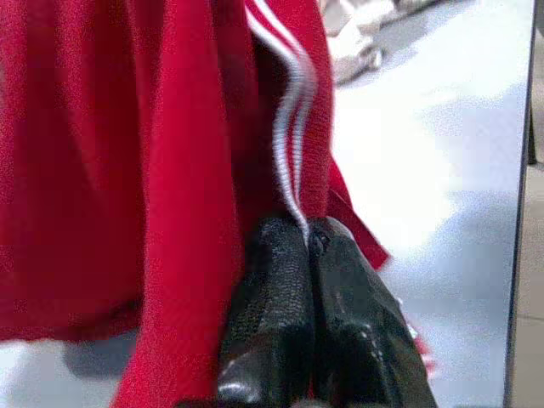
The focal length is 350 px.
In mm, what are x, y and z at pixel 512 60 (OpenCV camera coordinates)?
(211, -129, 300)

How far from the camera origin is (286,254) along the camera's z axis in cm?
7.0

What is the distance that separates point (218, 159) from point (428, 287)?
0.516ft

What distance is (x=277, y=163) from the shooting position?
8.1cm

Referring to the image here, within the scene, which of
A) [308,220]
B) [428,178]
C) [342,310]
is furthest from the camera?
[428,178]

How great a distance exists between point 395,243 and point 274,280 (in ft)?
0.558

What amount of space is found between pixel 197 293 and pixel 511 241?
0.184 meters

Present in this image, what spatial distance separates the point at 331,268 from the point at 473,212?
0.582 feet

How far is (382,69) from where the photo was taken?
1.343ft

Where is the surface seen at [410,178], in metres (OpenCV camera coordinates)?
(0.101, -0.021, 0.254)

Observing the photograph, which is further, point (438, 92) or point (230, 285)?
point (438, 92)

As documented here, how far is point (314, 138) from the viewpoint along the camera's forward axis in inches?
3.27

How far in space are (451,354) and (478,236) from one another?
72mm

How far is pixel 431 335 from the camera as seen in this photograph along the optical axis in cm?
16.5

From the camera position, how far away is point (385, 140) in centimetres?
30.4

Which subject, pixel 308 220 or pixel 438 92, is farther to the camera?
pixel 438 92

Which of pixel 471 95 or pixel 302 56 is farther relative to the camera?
pixel 471 95

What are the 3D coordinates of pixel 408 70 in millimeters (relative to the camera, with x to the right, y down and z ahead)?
(149, -152, 379)

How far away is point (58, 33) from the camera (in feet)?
0.302

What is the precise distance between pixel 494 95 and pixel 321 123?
0.873 ft

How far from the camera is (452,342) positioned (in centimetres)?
15.8

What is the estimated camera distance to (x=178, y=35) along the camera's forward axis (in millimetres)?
67

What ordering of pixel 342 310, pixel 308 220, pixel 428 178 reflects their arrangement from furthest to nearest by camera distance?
pixel 428 178 > pixel 308 220 > pixel 342 310
